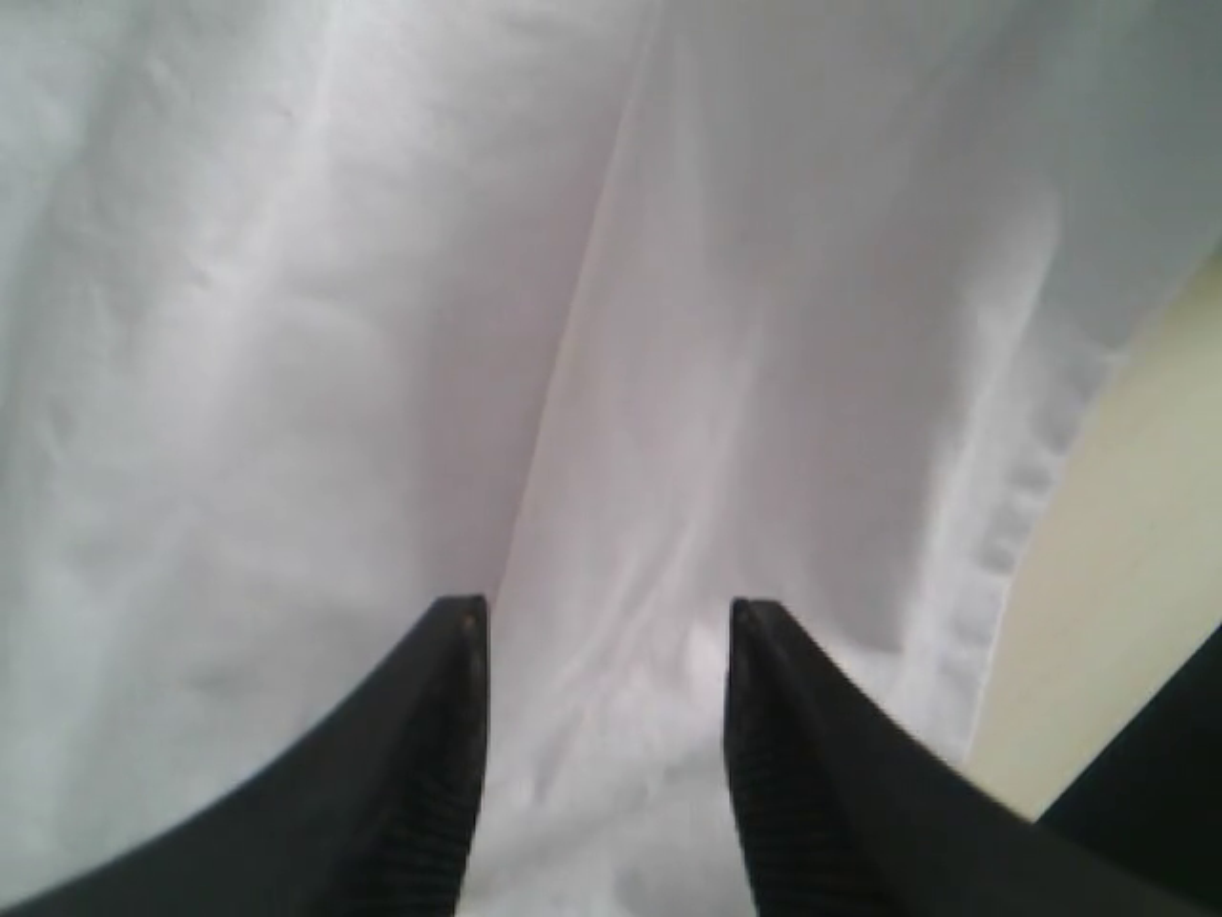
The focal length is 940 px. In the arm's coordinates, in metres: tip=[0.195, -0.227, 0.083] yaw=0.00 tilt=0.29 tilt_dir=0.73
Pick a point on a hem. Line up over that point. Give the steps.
Hem: pixel (1003, 556)
Spot straight below the gripper: (524, 487)
Offset right in the image ≈ 0.121 m
Offset up in the image ≈ -0.023 m
Image right, in the arm's axes = (cos(yaw), sin(yaw)) = (cos(0.00), sin(0.00)) = (1.000, 0.000)
Image up, in the arm's axes = (-sin(yaw), cos(yaw)) = (0.000, 1.000)
Move = offset right · image right + offset up · image up = 0.121 · (1.000, 0.000) + (-0.023) · (0.000, 1.000) = (0.121, -0.023) m
Goal = tip + move = (0.195, -0.227) + (0.121, -0.023) = (0.316, -0.250) m
Distance to move = √(0.121² + (-0.023)²) = 0.123 m
Lined up to begin with (within 0.02 m)? 0.123 ≥ 0.02, so no
